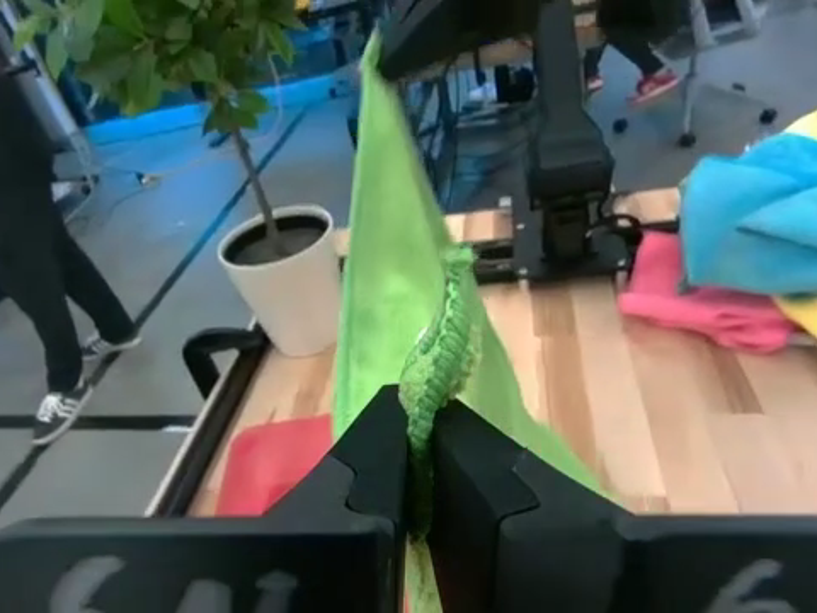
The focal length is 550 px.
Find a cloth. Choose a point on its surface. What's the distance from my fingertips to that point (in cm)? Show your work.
Where the fingertips would meet: pixel (407, 408), depth ≈ 11.0 cm
Cloth: pixel (737, 317), depth ≈ 49.3 cm
Ahead = object depth − fingertip depth = 49.3 − 11.0 = 38.3 cm
Right of the fingertips ≈ 33.5 cm
Down from the fingertips ≈ -1.4 cm
Straight-line distance = √(ahead² + right² + down²) = √(38.3² + 33.5² + (-1.4)²) = 50.9 cm
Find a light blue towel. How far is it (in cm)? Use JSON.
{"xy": [787, 210], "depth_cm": 45.0}
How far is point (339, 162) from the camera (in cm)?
336.5
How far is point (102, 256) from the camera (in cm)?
323.4
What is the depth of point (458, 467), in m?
0.07
